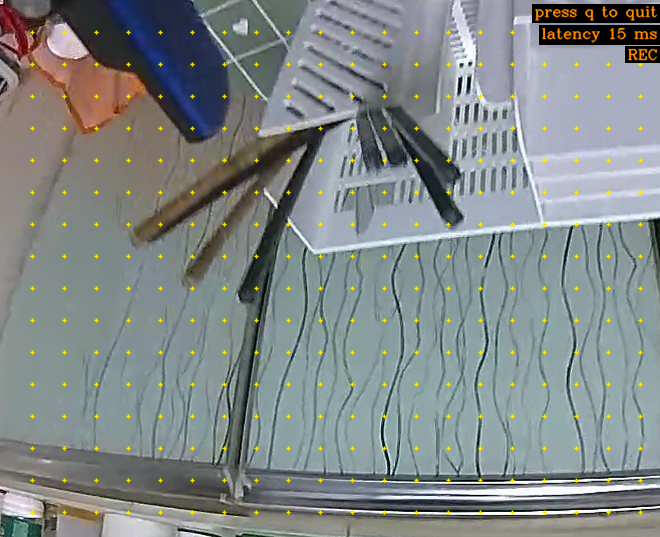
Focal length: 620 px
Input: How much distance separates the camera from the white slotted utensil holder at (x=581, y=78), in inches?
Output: ~10.8 in
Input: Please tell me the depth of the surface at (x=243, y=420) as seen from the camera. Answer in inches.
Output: ~25.2 in
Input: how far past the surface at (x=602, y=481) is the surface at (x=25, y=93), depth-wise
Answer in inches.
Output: ~14.7 in
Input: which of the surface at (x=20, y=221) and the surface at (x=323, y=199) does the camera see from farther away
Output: the surface at (x=20, y=221)
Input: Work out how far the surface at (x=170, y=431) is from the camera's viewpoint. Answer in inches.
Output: ~25.9 in
